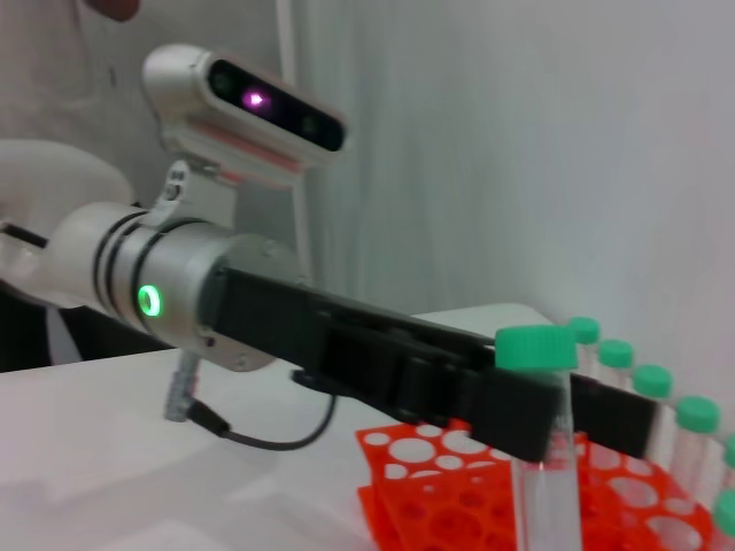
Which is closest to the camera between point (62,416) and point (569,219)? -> point (62,416)
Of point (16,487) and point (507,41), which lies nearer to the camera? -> point (16,487)
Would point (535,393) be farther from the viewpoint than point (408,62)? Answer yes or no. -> no
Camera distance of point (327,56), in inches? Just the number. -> 52.0
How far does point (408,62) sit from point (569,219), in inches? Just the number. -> 16.6
